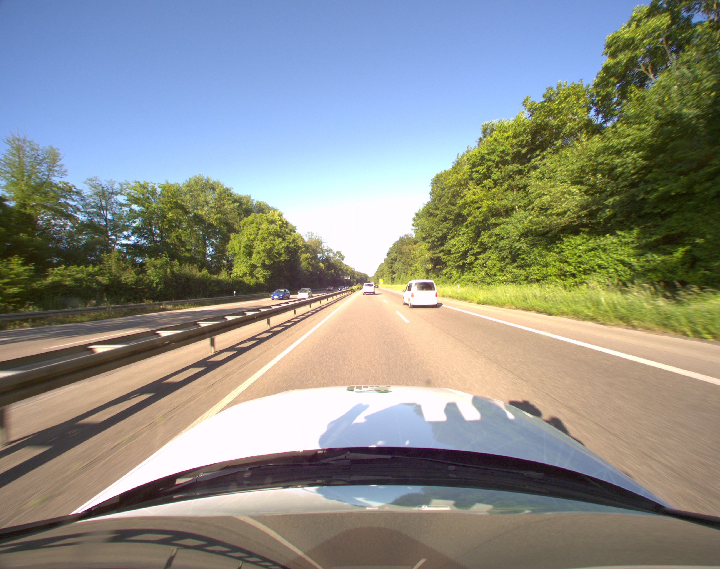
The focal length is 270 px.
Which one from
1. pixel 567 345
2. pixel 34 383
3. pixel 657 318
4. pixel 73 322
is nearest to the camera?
pixel 34 383

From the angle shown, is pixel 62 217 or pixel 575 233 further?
pixel 62 217

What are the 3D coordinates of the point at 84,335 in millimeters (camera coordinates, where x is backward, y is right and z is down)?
(-11031, -11486, 2128)

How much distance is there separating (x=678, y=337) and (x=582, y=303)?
3.67 meters

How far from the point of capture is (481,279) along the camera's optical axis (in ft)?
90.2

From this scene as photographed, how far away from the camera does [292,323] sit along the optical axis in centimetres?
1173

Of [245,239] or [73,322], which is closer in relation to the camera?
[73,322]

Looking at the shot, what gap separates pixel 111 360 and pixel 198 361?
2.27 metres

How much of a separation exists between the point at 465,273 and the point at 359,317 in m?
22.9

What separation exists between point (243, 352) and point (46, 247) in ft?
117

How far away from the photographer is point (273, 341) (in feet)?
25.1

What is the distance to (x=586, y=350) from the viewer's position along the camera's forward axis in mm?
5957

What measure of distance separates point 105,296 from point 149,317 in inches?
206

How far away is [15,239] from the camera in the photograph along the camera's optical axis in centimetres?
2489

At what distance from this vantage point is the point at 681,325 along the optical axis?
712cm

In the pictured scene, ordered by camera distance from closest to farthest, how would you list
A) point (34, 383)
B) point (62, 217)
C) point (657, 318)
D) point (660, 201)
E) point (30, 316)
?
point (34, 383) < point (657, 318) < point (660, 201) < point (30, 316) < point (62, 217)

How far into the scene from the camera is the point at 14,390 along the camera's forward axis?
9.30 feet

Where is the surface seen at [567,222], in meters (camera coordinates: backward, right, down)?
(-14.90, 11.17, -3.31)

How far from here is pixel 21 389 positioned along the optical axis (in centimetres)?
288

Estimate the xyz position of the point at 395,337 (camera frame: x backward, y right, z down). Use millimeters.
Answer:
(-7706, 867, 1554)

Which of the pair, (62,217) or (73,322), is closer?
(73,322)

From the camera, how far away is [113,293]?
66.8 feet

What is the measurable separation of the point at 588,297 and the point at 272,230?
4681cm
